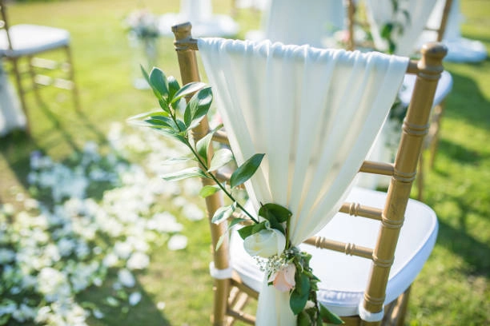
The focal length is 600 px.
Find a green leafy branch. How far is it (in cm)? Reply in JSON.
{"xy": [236, 180], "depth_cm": 96.4}
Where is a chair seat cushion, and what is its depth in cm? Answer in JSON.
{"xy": [355, 268], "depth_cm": 120.0}
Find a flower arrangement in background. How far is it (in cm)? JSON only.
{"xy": [142, 42], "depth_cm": 300.5}
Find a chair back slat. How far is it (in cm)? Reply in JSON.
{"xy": [404, 173], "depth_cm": 91.5}
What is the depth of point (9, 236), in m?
1.869
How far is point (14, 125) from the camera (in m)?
2.642
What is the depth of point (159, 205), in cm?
205.7
